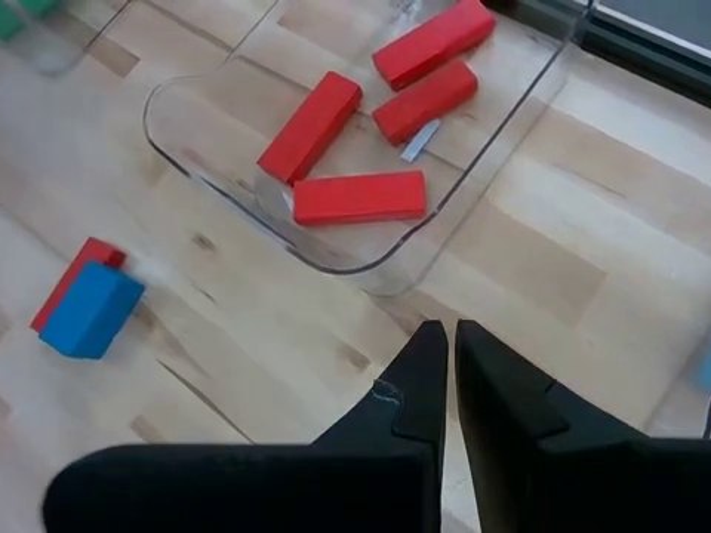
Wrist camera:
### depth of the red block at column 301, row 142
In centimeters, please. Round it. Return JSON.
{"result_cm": 34}

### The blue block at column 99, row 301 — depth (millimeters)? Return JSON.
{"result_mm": 320}

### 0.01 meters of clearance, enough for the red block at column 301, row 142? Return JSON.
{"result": false}

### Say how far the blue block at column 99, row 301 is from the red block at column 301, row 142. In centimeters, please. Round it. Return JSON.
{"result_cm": 17}

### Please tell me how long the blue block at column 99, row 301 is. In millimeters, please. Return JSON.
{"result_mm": 63}

